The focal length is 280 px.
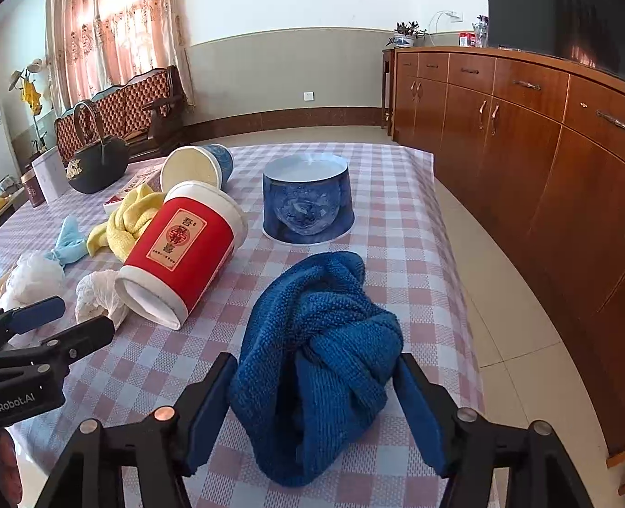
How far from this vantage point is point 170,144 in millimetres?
1969

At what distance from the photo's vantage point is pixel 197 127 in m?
2.36

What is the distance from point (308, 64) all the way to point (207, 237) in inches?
100.07

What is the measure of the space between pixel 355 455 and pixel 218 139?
8.930ft

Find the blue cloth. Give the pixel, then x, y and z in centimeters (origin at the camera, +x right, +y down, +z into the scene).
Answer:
(315, 357), at (0.1, 4.0, 10.5)

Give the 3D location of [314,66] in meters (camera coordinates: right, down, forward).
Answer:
(0.017, -1.667, 2.092)

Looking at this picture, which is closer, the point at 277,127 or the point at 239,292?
the point at 239,292

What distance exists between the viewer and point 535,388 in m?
0.50

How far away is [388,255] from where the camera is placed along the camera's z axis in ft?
0.68

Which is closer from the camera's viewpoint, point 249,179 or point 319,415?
point 319,415

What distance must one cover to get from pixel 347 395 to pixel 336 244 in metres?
0.14

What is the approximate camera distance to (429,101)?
53.04 inches

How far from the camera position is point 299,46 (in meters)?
1.96

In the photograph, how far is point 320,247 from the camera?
219mm

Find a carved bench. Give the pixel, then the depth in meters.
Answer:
(127, 105), 1.925 meters

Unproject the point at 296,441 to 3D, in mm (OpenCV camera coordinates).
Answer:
(-6, 71, 90)

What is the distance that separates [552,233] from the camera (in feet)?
2.10

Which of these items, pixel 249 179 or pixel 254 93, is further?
pixel 254 93

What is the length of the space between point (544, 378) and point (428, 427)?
2.597 ft
